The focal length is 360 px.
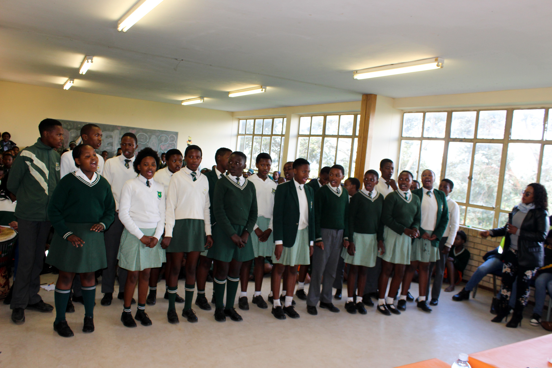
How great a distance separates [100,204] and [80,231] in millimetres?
266

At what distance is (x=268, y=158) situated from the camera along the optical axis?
416 cm

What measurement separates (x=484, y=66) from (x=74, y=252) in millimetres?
5668

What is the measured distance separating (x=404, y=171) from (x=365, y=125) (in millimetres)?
3725

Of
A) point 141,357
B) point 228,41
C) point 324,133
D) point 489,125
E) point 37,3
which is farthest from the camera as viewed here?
point 324,133

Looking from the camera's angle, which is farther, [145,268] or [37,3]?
[37,3]

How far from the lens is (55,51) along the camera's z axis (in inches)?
274

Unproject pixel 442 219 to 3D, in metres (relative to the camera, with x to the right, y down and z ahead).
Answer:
(2.18, 0.47, 4.78)

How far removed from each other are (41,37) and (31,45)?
88 cm

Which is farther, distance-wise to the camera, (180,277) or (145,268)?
(180,277)

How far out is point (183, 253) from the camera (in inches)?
146

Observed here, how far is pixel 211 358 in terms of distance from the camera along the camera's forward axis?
303cm

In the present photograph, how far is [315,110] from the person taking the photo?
433 inches

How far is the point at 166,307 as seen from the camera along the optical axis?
13.0 feet

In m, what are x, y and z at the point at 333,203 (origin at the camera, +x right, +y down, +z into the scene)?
(0.66, 0.22, 4.19)

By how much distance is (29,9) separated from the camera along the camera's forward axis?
182 inches

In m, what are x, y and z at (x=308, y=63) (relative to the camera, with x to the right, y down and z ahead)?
(0.55, -2.03, 6.16)

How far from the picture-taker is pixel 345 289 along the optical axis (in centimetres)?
543

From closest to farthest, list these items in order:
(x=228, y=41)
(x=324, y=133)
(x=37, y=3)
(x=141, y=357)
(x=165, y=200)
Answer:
(x=141, y=357) → (x=165, y=200) → (x=37, y=3) → (x=228, y=41) → (x=324, y=133)

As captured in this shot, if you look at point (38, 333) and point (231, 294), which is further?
point (231, 294)

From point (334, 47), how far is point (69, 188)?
3.82m

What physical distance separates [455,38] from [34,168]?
4.65m

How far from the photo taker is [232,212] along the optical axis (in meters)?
3.61
